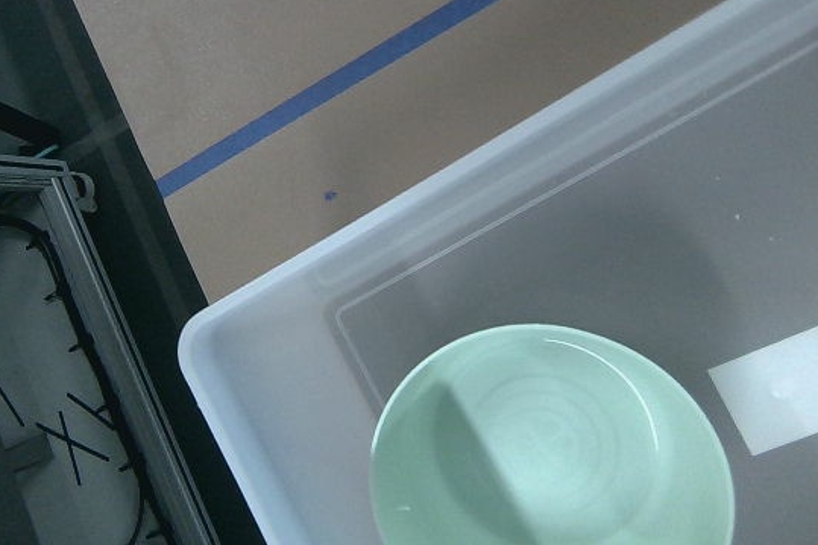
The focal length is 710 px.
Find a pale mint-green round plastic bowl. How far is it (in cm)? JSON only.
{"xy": [551, 451], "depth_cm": 27.8}
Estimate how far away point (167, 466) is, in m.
1.15
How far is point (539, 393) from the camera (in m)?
0.28
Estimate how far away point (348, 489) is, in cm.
31.4
